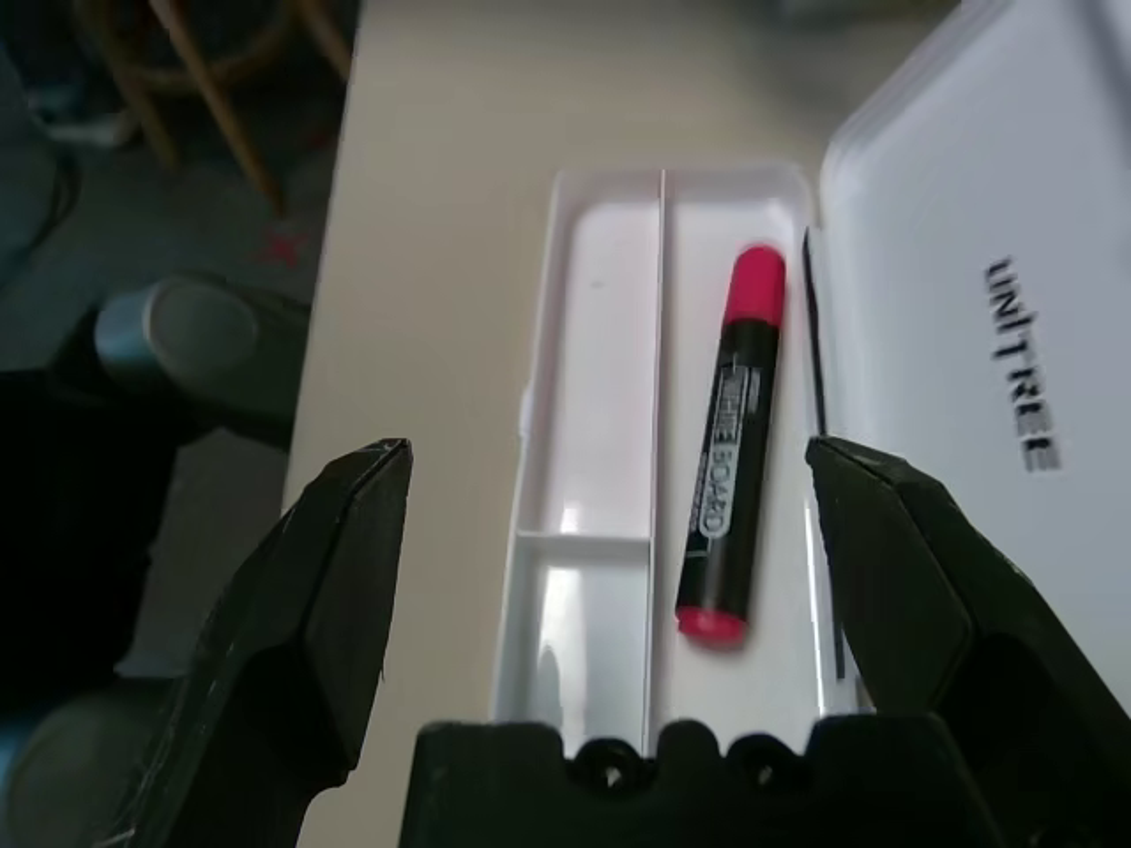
Tell me if the marker is wider than 4 cm.

nope

I'd like the distance from the camera to the marker. (in cm)

16.6 cm

